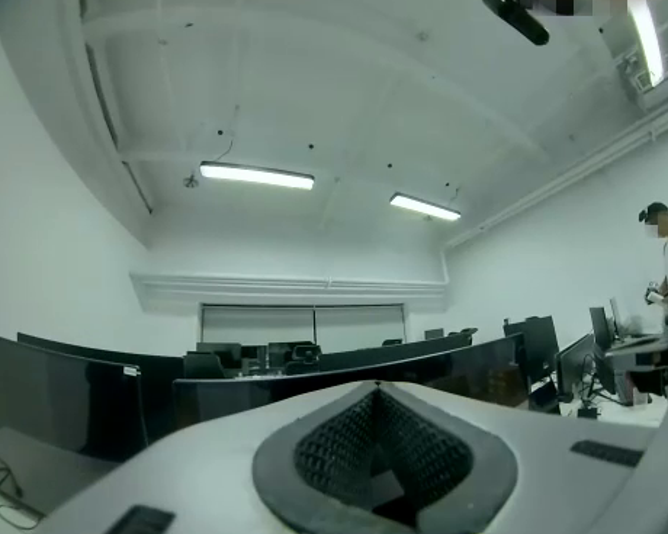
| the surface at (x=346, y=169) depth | 9.8 feet |
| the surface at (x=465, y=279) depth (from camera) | 12.9 feet |
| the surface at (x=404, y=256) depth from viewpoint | 14.2 feet |
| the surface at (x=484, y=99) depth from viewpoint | 5.8 feet |
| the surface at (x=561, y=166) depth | 6.6 feet |
